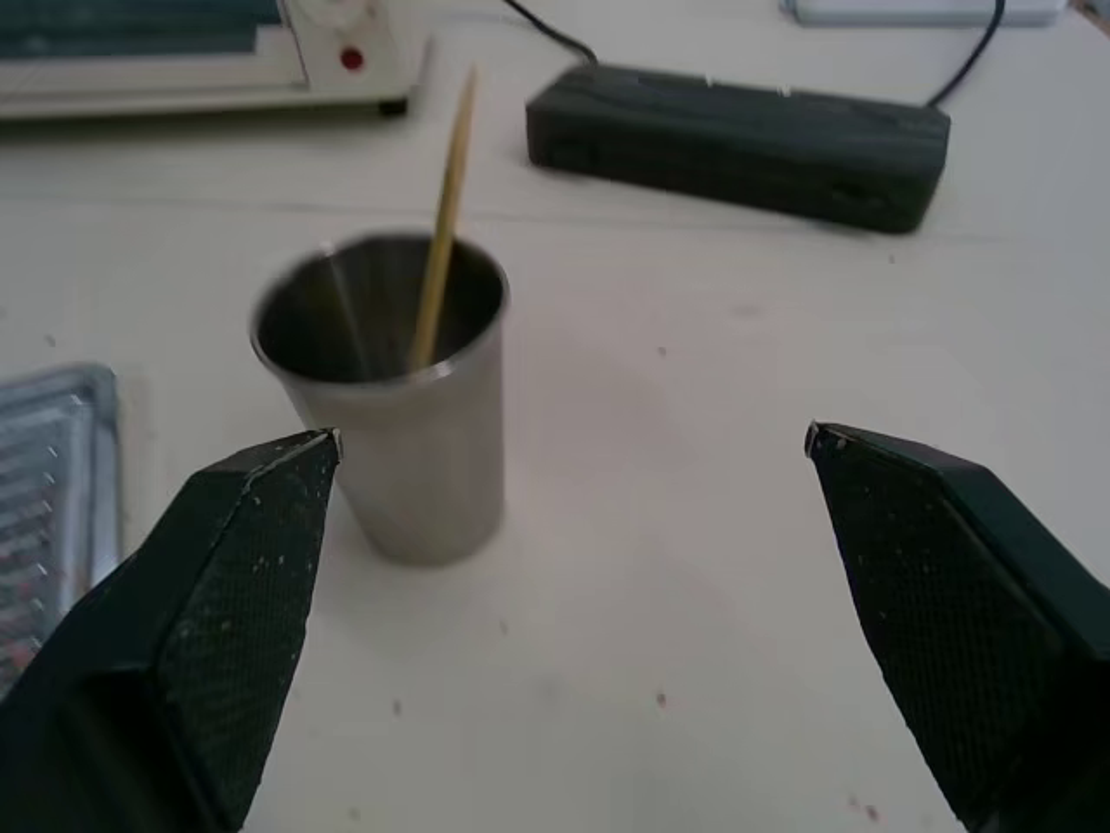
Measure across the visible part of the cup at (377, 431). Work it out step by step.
True size ≈ 9.1 cm
Edge pixels: (375, 545), (381, 234)
Size in pixels = √((381 - 375)² + (545 - 234)²) = 311 px
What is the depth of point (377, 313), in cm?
19.4
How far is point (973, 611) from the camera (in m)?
0.07
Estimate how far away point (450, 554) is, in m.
0.21
